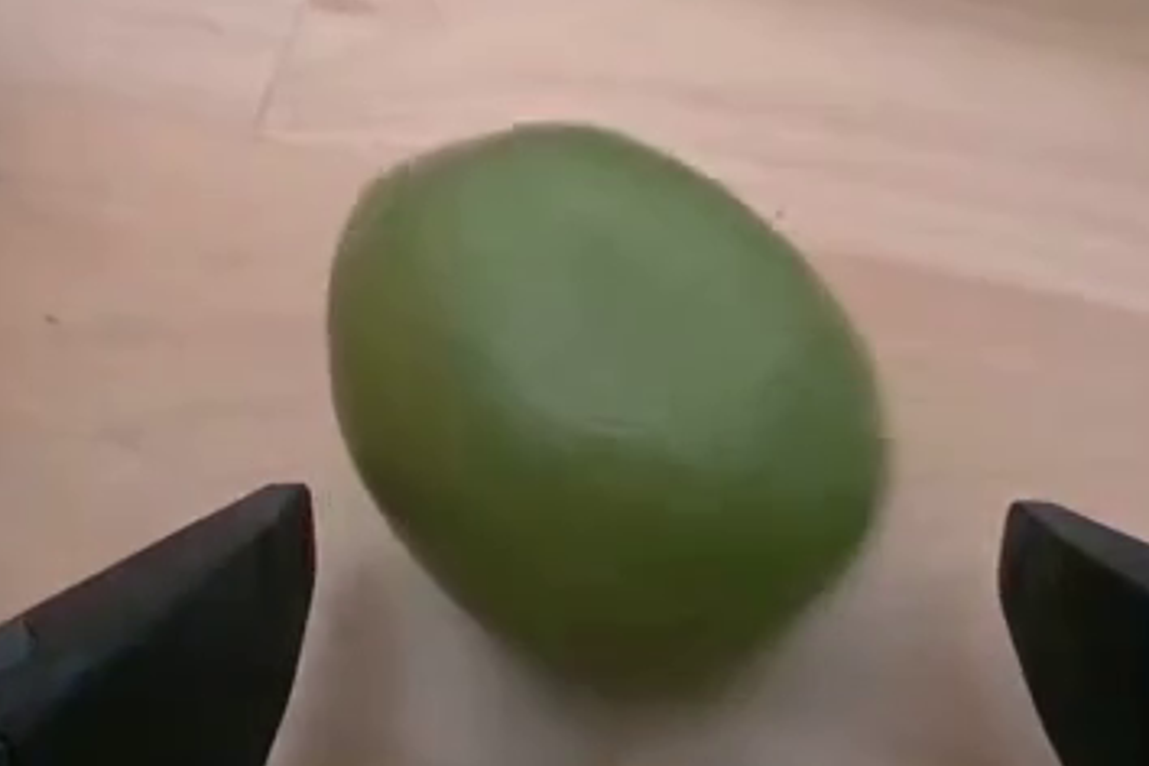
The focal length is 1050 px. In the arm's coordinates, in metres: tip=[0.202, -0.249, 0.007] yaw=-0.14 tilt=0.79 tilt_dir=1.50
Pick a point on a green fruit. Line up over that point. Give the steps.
Green fruit: pixel (605, 378)
Where the gripper would land: (672, 529)
Gap right in the image ~ -0.006 m
Gap up in the image ~ 0.009 m
Image right, in the arm's axes = (cos(yaw), sin(yaw)) = (cos(-0.14), sin(-0.14)) = (0.990, -0.140)
Image up, in the arm's axes = (-sin(yaw), cos(yaw)) = (0.140, 0.990)
Move = gap right * image right + gap up * image up = -0.006 * (0.990, -0.140) + 0.009 * (0.140, 0.990) = (-0.005, 0.010) m
Goal = tip + move = (0.202, -0.249) + (-0.005, 0.010) = (0.197, -0.239) m
Distance to move = sqrt((-0.005)**2 + 0.010**2) = 0.011 m
Lined up before moving (within 0.02 m)? 0.011 < 0.02, so yes
